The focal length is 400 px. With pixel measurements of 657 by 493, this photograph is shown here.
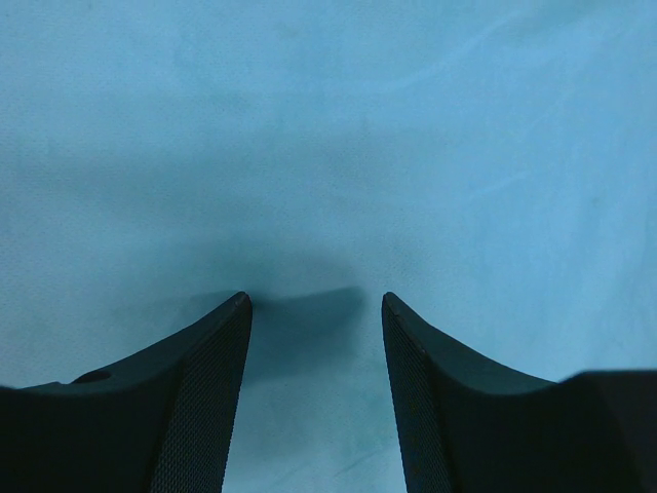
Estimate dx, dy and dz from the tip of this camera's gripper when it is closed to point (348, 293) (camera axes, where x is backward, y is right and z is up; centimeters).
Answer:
(-1.6, 1.3, 0.2)

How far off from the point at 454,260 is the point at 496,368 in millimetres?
101

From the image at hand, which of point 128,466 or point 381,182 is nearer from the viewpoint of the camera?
point 128,466

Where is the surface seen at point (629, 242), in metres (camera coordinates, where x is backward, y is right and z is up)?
(-0.202, 0.152, 0.004)

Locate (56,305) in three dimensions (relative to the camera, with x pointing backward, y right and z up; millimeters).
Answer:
(-137, -95, -19)

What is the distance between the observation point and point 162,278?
145 mm

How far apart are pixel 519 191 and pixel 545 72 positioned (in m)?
0.05

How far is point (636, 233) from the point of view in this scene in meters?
0.20

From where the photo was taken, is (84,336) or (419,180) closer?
(84,336)

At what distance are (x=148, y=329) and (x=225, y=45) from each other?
105 mm

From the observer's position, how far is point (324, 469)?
0.571 feet

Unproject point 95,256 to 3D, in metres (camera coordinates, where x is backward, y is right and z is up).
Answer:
(-0.138, -0.082, -0.002)

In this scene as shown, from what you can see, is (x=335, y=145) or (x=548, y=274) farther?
(x=548, y=274)

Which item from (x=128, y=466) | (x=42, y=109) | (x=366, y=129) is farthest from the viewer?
(x=366, y=129)

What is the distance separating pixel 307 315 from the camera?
162 millimetres

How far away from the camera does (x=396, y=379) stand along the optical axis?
0.11 meters

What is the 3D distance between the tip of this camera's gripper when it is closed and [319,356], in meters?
0.03

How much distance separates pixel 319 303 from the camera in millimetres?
162

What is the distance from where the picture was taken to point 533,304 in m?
0.19

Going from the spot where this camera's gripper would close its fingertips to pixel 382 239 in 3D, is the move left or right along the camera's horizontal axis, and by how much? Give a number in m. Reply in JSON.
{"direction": "right", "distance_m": 0.027}

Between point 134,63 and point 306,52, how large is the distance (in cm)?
5.9

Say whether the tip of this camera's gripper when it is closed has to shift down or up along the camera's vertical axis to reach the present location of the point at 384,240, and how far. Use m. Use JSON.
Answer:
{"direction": "up", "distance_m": 0.023}

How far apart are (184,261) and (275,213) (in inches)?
1.49

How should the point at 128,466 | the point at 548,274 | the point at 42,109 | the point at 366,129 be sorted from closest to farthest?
the point at 128,466
the point at 42,109
the point at 366,129
the point at 548,274

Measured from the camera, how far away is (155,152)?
13.8 cm

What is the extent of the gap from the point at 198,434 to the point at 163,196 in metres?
0.08

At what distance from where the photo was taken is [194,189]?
14.4 cm
